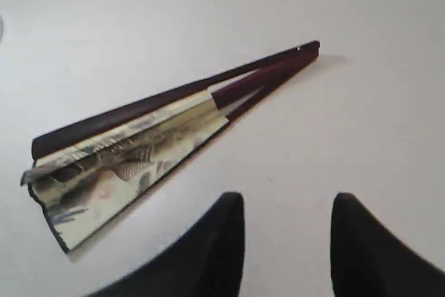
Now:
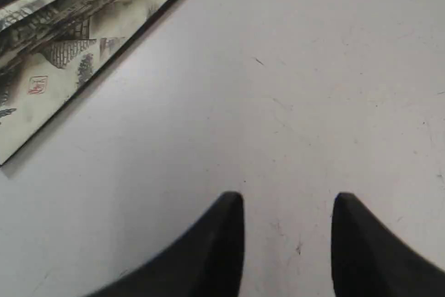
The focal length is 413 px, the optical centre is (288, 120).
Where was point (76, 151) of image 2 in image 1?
[129, 242]
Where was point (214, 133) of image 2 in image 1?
hidden
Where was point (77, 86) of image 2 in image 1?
[137, 194]
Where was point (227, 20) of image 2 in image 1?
[249, 152]
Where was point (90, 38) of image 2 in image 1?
[150, 161]
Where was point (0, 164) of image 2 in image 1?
[70, 249]
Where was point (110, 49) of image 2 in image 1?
[164, 169]
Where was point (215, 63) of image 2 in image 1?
[238, 181]
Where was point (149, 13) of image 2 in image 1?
[195, 145]
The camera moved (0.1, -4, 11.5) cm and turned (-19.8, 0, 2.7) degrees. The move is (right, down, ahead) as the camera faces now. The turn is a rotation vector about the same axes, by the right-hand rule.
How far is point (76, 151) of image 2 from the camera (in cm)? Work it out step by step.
Same point in image 1: (129, 242)
Lens distortion: small
With the camera's turn undone = (129, 242) rotated by (19.8, 0, -2.7) degrees = (138, 103)
Shift in x = 138 - 76 = 62 px
Pixels from centre = 138 - 288 = -150 px
Depth = (focal length * move right - pixels from centre * move ahead) / shift = (413 * 0.1 - (-150) * 11.5) / 62 = (41.3 - (-1725)) / 62 = 1766.3 / 62 = 28.5 cm
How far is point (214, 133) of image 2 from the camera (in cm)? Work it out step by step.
Same point in image 1: hidden, so can't triangulate
Depth by eye ~ 28.6 cm
